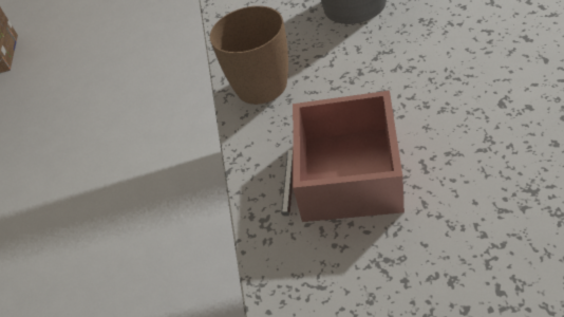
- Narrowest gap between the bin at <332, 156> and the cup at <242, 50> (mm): 61 mm
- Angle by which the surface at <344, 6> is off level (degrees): 84 deg
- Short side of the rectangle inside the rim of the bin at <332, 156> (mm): 75 mm
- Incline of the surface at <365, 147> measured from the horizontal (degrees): 0 deg
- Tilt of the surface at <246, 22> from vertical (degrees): 3 deg
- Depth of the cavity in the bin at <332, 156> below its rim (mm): 43 mm
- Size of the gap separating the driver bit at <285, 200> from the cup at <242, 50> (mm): 80 mm
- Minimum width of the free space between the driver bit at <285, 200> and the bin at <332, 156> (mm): 5 mm
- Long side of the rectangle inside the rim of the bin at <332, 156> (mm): 89 mm
